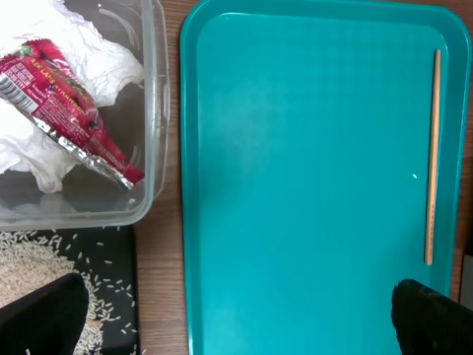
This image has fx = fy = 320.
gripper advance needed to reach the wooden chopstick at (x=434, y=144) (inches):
10.3
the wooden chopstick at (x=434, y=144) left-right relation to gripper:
right
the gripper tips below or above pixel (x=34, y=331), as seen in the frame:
above
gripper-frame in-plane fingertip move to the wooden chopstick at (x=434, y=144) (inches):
8.4 to the right, 1.9 down
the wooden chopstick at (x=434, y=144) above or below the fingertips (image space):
above
